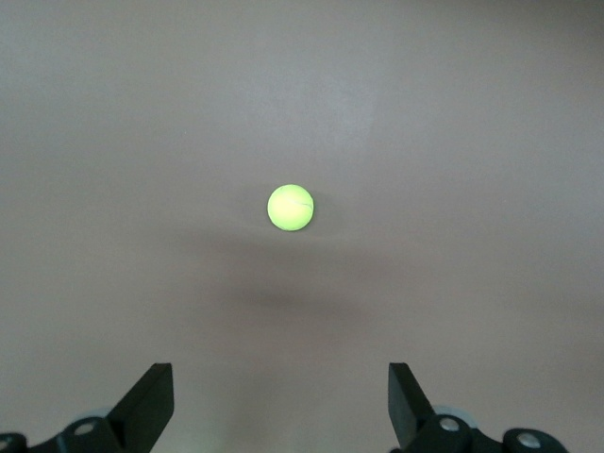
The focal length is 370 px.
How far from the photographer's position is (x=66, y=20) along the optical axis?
523 mm

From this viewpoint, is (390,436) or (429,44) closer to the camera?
(429,44)

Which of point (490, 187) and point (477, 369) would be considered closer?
point (490, 187)

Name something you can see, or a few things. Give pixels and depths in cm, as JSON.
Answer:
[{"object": "tennis ball", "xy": [291, 207], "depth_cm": 50.5}]

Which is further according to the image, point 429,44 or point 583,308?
point 583,308

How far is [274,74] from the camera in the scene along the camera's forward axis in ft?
1.737

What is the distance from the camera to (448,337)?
59.2cm

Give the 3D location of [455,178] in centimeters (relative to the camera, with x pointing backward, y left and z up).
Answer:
(-55.0, -22.7, 7.8)

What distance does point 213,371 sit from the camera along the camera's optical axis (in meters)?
0.611

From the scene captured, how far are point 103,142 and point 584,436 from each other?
91.8cm

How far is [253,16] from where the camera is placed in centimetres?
51.6

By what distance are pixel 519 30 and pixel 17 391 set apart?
0.981 m

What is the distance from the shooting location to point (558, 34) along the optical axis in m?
0.512

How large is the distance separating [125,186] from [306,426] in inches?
19.48

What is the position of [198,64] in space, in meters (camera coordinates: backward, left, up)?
(-0.529, 0.155, 0.242)

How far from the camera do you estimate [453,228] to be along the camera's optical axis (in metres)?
0.563

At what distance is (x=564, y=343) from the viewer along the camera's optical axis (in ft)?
1.936

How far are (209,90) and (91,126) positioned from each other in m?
0.189
